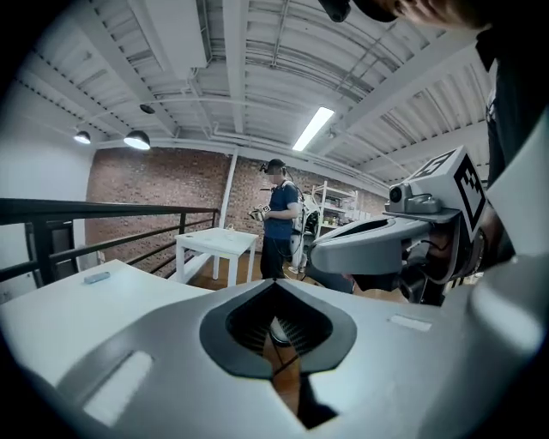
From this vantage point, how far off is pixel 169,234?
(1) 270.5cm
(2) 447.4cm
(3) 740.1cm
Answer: (1)
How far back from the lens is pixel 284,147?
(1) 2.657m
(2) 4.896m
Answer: (1)
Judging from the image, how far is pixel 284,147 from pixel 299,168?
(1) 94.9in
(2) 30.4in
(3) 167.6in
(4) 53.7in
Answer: (2)
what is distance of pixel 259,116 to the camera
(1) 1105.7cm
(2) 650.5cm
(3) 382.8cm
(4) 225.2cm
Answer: (4)
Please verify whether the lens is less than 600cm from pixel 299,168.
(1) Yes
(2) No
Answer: (1)
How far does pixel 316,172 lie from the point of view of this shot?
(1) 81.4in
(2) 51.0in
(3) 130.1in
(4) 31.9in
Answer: (3)
